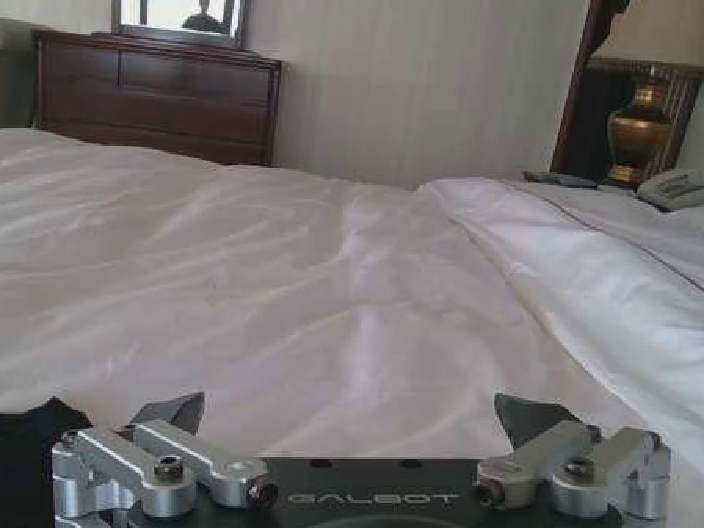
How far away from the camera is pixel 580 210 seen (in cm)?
108.7

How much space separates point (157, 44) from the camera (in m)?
2.80

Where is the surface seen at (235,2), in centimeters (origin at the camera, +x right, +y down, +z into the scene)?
(-60.5, -136.5, 316.6)

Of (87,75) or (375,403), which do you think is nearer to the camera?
(375,403)

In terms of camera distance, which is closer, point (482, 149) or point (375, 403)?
point (375, 403)

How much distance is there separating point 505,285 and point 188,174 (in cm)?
70.6

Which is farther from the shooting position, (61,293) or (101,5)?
(101,5)

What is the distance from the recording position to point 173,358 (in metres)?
0.53

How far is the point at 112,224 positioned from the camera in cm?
84.4

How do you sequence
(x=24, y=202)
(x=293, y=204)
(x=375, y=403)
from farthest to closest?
1. (x=293, y=204)
2. (x=24, y=202)
3. (x=375, y=403)

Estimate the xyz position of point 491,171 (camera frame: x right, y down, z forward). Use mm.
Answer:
(788, -525, 3527)

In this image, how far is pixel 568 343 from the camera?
72.2cm

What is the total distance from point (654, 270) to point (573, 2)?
9.871 feet

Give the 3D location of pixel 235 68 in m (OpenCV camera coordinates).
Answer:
(-0.541, -0.915, 2.841)

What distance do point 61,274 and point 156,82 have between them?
95.59 inches

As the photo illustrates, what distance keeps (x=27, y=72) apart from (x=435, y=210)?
252.3 centimetres

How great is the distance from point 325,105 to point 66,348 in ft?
9.94

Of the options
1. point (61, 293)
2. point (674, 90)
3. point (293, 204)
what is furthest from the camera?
point (674, 90)

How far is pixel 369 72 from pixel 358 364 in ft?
9.83

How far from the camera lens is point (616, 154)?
228.4cm

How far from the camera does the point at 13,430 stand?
0.40m

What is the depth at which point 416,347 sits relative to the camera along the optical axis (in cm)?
62.1

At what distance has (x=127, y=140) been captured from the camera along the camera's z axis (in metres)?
2.91
